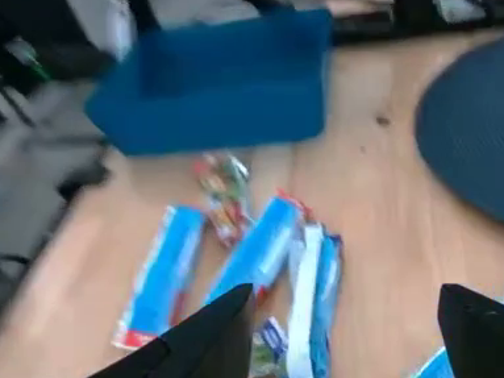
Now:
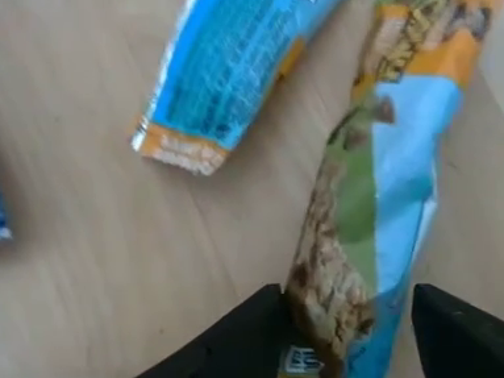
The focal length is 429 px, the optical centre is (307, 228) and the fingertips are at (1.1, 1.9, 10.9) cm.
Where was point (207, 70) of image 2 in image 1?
out of view
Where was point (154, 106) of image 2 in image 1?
out of view
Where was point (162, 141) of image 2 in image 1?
out of view
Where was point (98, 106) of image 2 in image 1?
[379, 364]
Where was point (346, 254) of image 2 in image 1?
out of view
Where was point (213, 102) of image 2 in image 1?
out of view
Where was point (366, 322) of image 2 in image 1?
out of view
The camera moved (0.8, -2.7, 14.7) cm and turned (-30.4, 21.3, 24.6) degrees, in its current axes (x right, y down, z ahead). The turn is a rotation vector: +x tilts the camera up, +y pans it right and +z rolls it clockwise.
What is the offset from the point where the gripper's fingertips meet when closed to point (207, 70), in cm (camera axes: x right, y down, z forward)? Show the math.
Match in image 1: out of view, so can't triangulate
Depth ≈ 11.0 cm
Right of the camera = (x - centre x) · depth / focal length = (207 - 307) · 11.0 / 429 = -2.6 cm
Down from the camera = (y - centre y) · depth / focal length = (70 - 228) · 11.0 / 429 = -4.1 cm
Offset = (right, down, depth) - fingertips = (-2.6, -4.1, 11.0) - (1.1, 1.9, 10.9) = (-3.7, -6.0, 0.1) cm
Between the fingers? no
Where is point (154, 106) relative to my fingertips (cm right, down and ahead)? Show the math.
Match in image 1: out of view, so can't triangulate
Depth ≈ 10.9 cm
Right of the camera = (x - centre x) · depth / focal length = (154 - 307) · 10.9 / 429 = -3.9 cm
Down from the camera = (y - centre y) · depth / focal length = (106 - 228) · 10.9 / 429 = -3.1 cm
Offset = (right, down, depth) - fingertips = (-3.9, -3.1, 10.9) - (1.1, 1.9, 10.9) = (-5.0, -5.0, 0.0) cm
Between the fingers? no
